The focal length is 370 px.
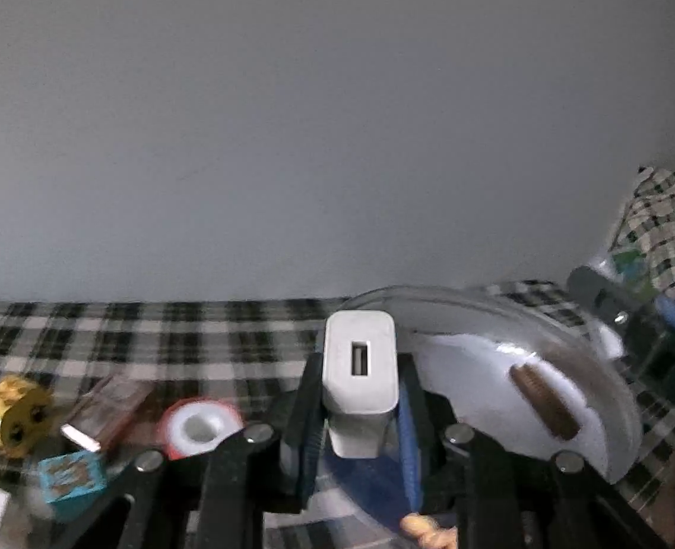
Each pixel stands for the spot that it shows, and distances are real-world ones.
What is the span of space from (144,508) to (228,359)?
0.890 feet

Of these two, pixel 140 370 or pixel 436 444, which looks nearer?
pixel 436 444

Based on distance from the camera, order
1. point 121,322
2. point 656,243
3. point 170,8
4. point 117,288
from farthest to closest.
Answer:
point 656,243
point 117,288
point 121,322
point 170,8

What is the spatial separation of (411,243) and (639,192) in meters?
0.629

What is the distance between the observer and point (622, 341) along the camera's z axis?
0.108 metres

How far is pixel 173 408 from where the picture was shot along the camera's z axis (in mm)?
220

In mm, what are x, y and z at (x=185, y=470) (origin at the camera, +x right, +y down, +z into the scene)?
(-37, 47, 73)

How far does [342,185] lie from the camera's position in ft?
1.309

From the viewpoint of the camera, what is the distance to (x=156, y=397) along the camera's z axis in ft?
0.834

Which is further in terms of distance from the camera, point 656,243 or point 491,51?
point 656,243

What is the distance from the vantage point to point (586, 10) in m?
0.373

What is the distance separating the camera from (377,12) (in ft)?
1.034

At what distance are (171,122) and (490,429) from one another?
0.404 meters

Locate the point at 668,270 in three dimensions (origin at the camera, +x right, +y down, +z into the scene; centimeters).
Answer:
(75.7, -0.7, 57.7)

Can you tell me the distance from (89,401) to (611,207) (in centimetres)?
89.6

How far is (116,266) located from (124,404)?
0.186 metres

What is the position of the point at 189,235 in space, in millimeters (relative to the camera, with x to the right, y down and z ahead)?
(-159, -41, 364)

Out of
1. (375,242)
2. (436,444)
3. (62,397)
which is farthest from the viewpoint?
(375,242)

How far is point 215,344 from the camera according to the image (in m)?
0.333

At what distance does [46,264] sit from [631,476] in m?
0.648

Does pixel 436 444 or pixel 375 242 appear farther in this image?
pixel 375 242

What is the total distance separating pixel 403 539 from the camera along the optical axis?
172 millimetres

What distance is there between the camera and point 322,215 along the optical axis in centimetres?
40.7
